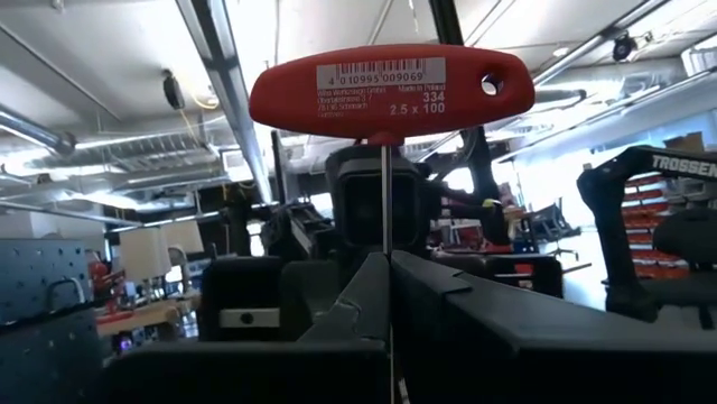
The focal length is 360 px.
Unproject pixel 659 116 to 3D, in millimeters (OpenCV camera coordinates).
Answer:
(4079, -1225, 4915)

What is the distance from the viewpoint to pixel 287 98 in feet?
0.337

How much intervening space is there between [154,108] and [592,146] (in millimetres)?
5692

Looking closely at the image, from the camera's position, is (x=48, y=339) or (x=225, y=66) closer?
(x=48, y=339)

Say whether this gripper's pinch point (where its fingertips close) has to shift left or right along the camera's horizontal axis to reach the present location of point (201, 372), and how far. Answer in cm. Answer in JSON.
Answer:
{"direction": "left", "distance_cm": 2.6}

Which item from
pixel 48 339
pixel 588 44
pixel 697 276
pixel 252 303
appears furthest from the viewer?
pixel 588 44

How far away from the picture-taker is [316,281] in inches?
6.80

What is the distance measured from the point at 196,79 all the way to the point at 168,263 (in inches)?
88.03

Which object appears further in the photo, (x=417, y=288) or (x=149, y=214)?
(x=149, y=214)

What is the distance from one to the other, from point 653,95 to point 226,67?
5.615 meters

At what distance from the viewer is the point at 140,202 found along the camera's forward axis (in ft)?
16.205

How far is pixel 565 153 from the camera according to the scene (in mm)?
5271

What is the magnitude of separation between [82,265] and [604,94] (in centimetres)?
616.4

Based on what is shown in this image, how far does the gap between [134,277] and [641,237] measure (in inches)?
160.16

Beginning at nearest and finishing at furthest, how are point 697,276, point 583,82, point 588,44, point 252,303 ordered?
point 252,303
point 697,276
point 588,44
point 583,82

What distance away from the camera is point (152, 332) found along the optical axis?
184.4cm

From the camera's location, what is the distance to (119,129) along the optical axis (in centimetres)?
397.8

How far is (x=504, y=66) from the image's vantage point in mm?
96

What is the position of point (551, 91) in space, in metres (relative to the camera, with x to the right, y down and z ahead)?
(2.606, -1.562, 4.937)

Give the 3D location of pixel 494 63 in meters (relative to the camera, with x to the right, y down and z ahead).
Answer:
(0.035, -0.038, 0.096)

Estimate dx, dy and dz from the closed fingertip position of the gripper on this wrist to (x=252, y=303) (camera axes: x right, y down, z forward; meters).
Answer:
(-0.068, 0.032, 0.082)

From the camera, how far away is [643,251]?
3.339 m

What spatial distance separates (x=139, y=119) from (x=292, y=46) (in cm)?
203.1

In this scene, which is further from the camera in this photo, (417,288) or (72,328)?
(72,328)

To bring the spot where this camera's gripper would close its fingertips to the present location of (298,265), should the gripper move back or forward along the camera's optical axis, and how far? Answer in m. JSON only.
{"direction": "forward", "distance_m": 0.067}

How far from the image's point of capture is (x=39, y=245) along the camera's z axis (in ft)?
1.013

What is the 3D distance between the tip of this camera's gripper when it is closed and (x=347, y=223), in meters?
0.107
